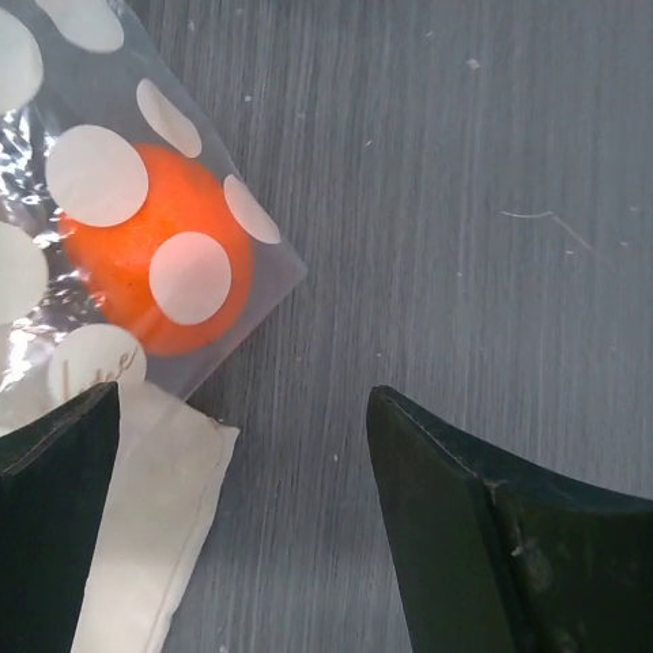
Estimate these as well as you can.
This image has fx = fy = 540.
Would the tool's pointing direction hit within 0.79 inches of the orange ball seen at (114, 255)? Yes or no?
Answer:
no
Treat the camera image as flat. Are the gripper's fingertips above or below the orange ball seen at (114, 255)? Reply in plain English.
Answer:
The gripper's fingertips appear below the orange ball seen at (114, 255) in the camera image.
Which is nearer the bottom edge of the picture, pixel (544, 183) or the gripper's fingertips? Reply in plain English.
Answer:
The gripper's fingertips are closer to the bottom edge than pixel (544, 183).
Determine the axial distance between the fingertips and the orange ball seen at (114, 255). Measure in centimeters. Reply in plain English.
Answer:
For the fingertips to be even with the orange ball seen at (114, 255), the arm must advance 3.8 centimeters.
